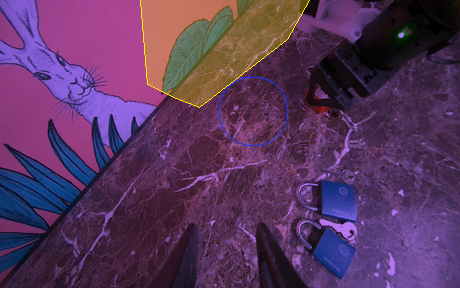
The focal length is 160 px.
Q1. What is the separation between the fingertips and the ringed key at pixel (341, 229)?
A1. Around 0.20 m.

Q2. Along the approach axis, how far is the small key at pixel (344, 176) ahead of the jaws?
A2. Around 0.13 m.

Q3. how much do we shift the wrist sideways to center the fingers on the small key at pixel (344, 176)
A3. Right 0.18 m.

